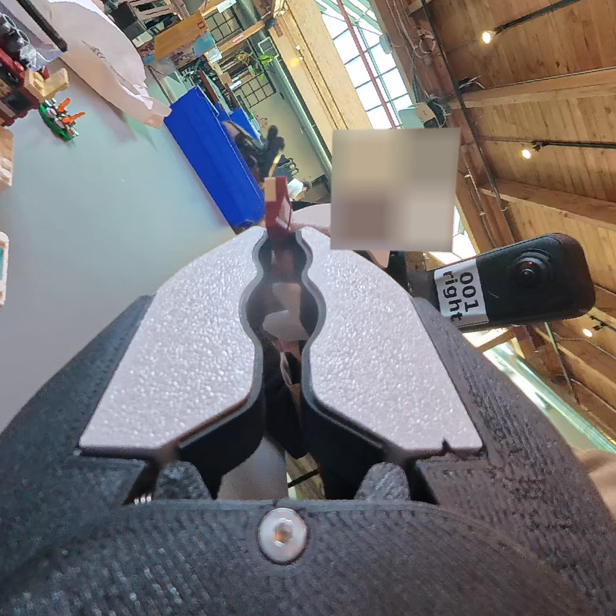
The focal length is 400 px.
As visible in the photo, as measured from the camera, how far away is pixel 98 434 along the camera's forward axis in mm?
66

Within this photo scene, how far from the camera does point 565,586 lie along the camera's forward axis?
5.3 centimetres

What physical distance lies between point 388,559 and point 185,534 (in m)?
0.025

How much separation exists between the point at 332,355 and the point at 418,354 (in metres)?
0.017

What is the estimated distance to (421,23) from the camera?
4639mm

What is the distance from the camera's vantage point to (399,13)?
4.514 meters

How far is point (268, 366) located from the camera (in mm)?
389

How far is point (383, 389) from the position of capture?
0.077 metres

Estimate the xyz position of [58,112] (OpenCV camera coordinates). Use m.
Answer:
(-0.182, -0.143, 0.267)

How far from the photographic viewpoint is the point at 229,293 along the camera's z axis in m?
0.096

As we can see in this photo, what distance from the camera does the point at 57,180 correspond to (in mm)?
240

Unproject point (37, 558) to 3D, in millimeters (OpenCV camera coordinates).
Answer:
(-32, 29, 50)

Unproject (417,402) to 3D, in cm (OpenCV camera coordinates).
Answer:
(1.9, 1.6, 7.5)

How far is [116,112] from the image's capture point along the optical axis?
1.361ft
